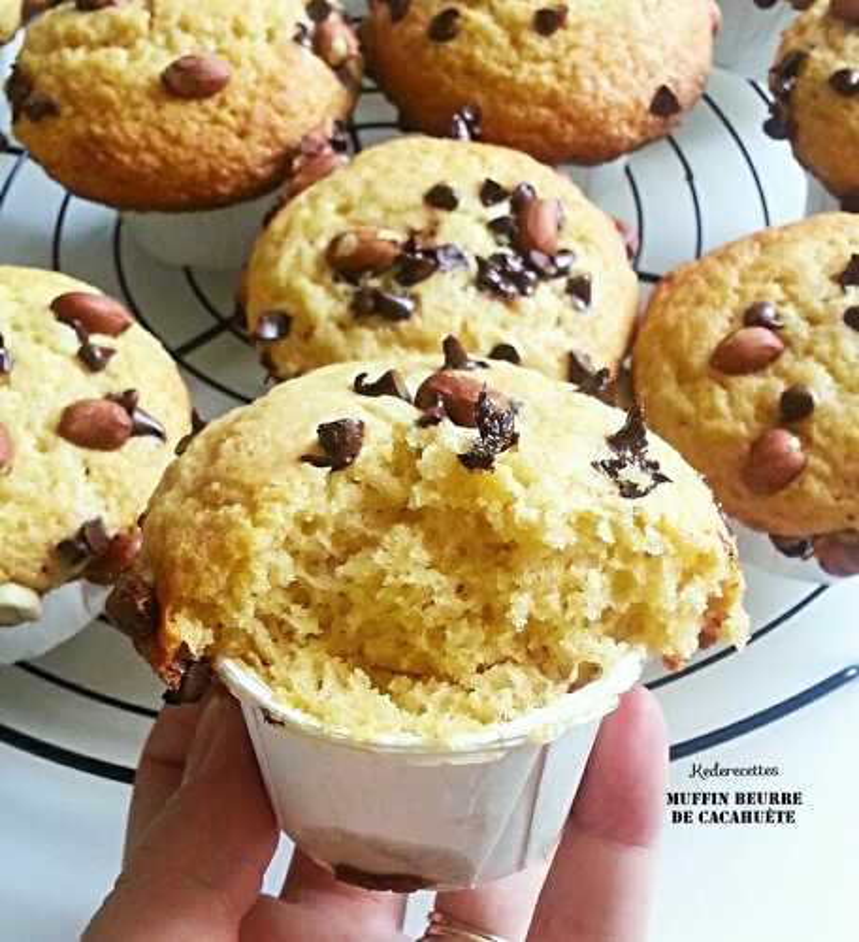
<question>I'd like to know the width of the chocolate chip at [632, 458]. (in cm) A rough figure will do. Leave out the unit.</question>
<answer>1</answer>
<question>How long would the peanut butter muffin at [426, 547] be if I held it up to a ruler in cm? A rough figure will do. Leave out the unit.</question>
<answer>8</answer>
<question>What's the depth of the pleated cupcake wrapper at [426, 786] in this frame in cm? A rough figure will do. Leave out the unit.</question>
<answer>28</answer>
